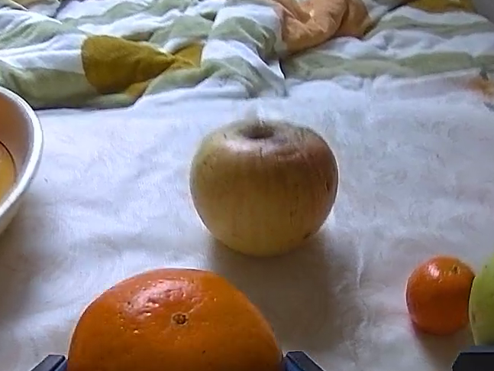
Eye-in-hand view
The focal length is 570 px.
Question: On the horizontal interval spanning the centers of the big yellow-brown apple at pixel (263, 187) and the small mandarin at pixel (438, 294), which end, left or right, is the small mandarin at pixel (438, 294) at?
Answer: right

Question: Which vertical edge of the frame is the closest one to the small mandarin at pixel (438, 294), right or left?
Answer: right

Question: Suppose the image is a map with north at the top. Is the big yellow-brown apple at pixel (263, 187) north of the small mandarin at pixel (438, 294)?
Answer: yes

